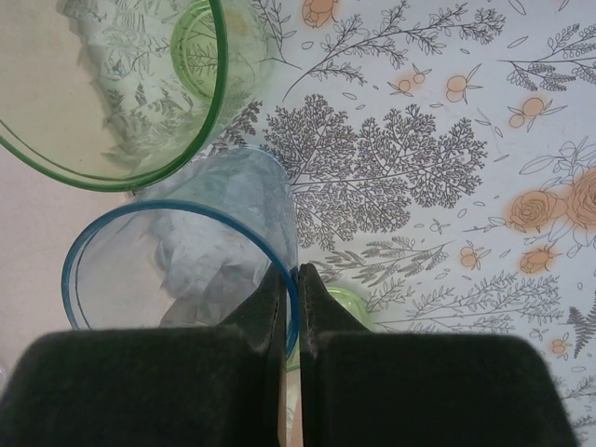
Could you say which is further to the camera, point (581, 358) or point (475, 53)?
point (581, 358)

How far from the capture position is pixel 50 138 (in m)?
0.116

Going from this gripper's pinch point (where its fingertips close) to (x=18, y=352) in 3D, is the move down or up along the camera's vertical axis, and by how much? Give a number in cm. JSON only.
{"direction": "down", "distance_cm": 10.4}

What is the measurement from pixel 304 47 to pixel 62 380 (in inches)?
8.69

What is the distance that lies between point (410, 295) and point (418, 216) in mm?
65

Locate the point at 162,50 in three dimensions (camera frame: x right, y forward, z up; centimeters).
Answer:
(-8.5, 22.6, 10.7)

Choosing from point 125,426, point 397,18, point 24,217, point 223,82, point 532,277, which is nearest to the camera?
point 125,426

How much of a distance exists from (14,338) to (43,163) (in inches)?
12.39

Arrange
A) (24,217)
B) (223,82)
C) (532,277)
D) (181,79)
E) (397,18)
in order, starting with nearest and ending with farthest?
(223,82) < (397,18) < (181,79) < (532,277) < (24,217)

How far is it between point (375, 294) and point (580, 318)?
0.152 m

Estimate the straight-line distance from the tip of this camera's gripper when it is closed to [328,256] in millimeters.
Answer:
124

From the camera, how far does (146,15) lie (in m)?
0.219

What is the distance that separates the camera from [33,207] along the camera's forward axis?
0.277 m

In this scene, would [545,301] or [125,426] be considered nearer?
[125,426]

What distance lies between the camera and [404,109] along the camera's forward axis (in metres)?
0.225

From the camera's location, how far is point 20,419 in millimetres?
30

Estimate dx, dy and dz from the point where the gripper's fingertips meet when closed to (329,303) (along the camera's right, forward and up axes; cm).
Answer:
(1.0, -5.1, -0.3)

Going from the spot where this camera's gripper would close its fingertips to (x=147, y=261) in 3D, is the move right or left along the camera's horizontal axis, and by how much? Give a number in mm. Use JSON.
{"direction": "left", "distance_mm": 64}

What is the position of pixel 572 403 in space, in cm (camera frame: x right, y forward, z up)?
(22.6, 30.2, -15.1)

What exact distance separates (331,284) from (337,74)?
149 mm

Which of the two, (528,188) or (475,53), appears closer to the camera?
(475,53)

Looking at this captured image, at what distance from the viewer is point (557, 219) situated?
242mm

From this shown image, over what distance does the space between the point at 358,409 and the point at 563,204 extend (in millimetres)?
268

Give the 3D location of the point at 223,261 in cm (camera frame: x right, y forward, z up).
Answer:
(-3.6, 17.5, -1.9)

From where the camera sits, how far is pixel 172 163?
109mm

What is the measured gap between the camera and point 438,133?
0.229 m

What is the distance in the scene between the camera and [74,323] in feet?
0.436
